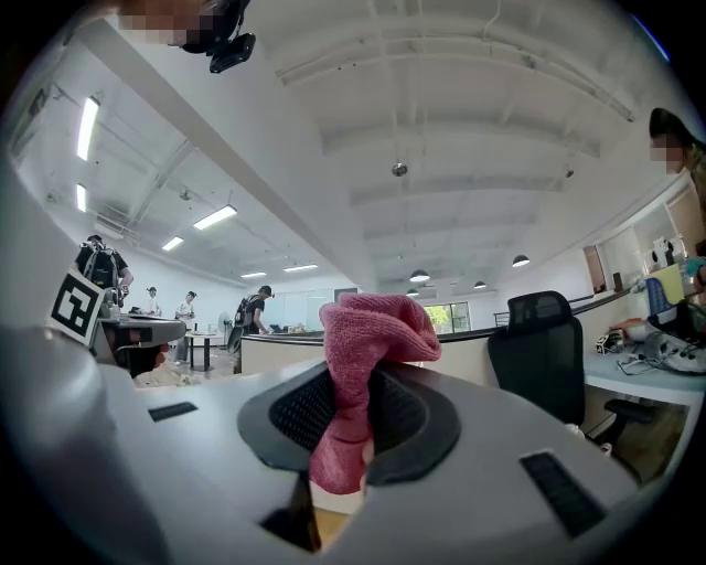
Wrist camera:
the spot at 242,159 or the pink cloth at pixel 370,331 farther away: The spot at 242,159.
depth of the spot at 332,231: 2.48 m.
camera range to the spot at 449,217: 3.67 m.
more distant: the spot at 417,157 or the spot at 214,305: The spot at 214,305.
